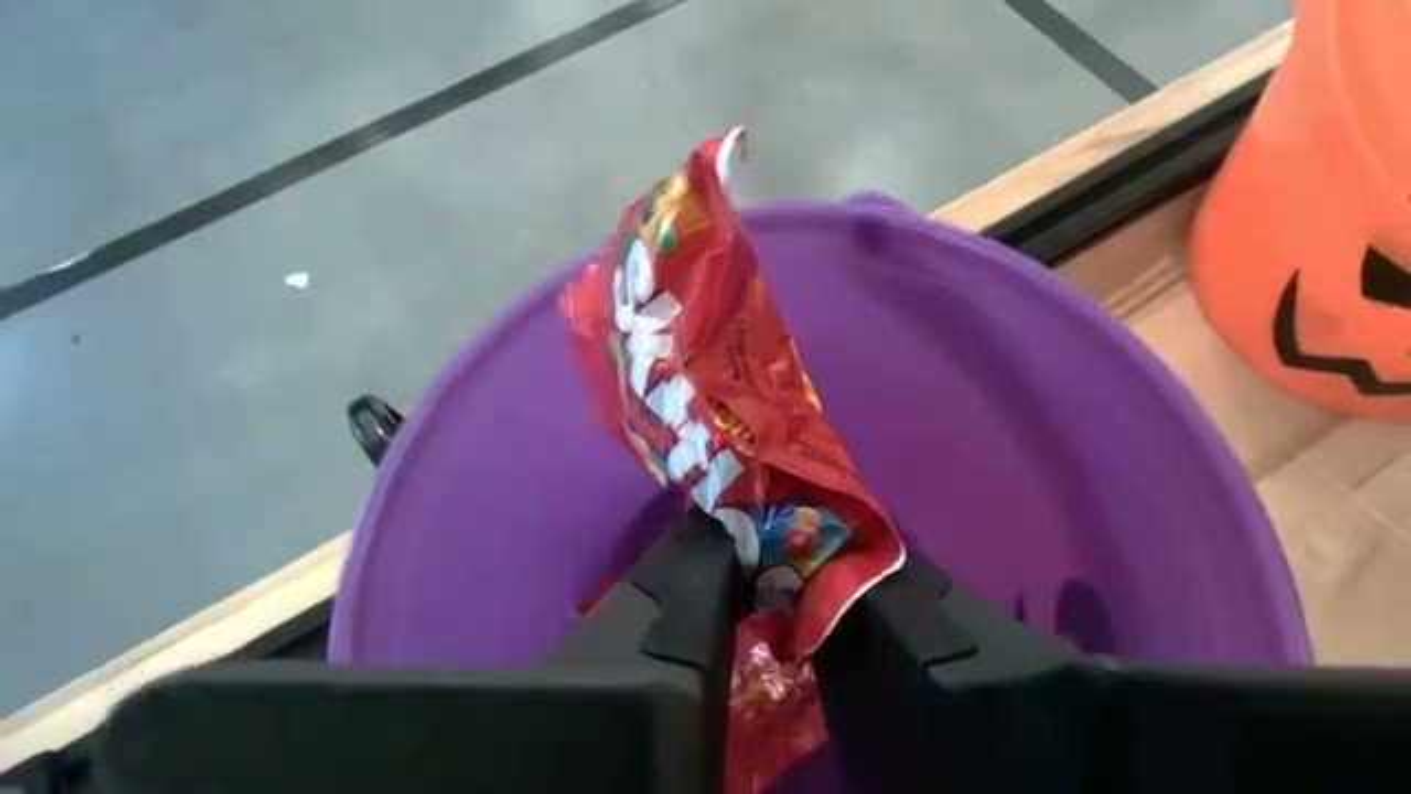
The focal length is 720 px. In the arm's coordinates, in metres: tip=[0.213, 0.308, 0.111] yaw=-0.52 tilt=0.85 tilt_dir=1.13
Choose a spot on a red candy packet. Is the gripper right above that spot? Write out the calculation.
Red candy packet: at (702, 376)
Where the gripper would land: (776, 527)
Error right in the picture ≈ -0.008 m
Error up in the picture ≈ 0.010 m
Picture right, in the arm's axes = (cos(yaw), sin(yaw)) = (cos(-0.52), sin(-0.52)) = (0.868, -0.497)
Picture up, in the arm's axes = (-sin(yaw), cos(yaw)) = (0.497, 0.868)
Move = error right × picture right + error up × picture up = -0.008 × (0.868, -0.497) + 0.010 × (0.497, 0.868) = (-0.002, 0.013) m
New position = tip + move = (0.213, 0.308) + (-0.002, 0.013) = (0.211, 0.321) m
Distance to move = √((-0.002)² + 0.013²) = 0.013 m
Lined up (within 0.02 m)? 0.013 < 0.02, so yes
